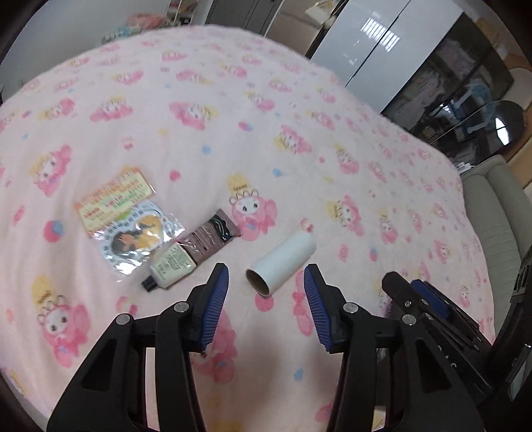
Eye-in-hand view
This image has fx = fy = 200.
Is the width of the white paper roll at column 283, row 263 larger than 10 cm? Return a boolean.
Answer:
False
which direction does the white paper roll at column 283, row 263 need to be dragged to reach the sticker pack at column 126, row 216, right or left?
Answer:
left
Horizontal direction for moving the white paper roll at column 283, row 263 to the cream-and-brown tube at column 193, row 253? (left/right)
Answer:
left
